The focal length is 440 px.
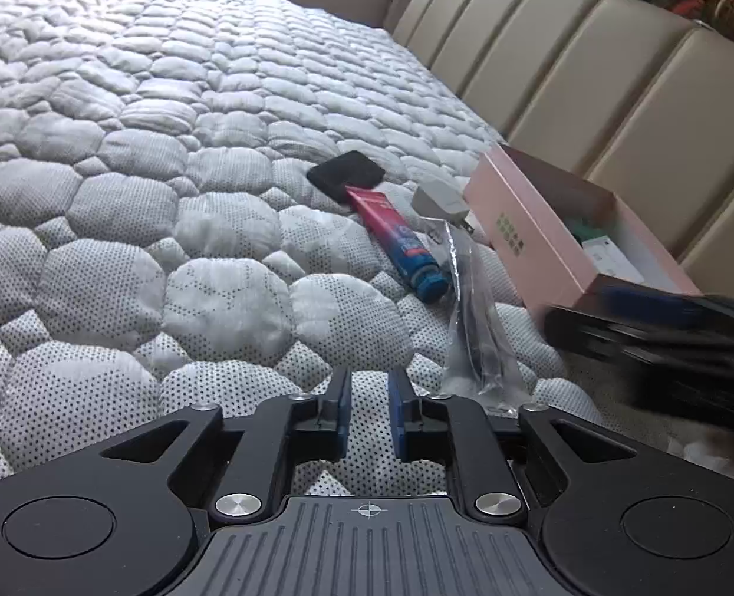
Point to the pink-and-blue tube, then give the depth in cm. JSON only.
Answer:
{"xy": [396, 241], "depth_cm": 29.9}

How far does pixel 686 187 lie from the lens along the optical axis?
1.262 feet

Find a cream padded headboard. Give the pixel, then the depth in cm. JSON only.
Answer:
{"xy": [602, 76], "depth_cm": 49.5}

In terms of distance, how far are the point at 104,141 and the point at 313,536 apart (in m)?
0.321

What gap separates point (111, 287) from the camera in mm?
195

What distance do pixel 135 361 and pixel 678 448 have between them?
380 mm

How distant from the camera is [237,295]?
0.737 feet

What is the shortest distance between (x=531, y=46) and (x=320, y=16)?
0.634 metres

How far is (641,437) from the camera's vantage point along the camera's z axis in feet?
0.890

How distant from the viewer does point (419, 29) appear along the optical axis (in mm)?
994

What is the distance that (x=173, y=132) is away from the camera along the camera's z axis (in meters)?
0.321

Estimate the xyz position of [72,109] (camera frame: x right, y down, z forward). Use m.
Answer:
(-0.246, -0.151, 0.280)

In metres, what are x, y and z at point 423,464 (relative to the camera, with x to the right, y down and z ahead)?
(0.025, 0.076, 0.189)

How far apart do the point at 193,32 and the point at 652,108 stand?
65.6 cm

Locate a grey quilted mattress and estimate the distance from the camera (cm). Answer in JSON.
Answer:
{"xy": [131, 164], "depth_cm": 26.6}

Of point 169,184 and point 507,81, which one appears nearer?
point 169,184

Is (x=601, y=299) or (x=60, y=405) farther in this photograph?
(x=601, y=299)

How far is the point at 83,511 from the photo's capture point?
5.5 centimetres

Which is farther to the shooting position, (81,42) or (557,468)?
(81,42)

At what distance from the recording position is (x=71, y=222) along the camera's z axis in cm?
21.0

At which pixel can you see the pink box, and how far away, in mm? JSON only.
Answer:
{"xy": [537, 229], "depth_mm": 325}
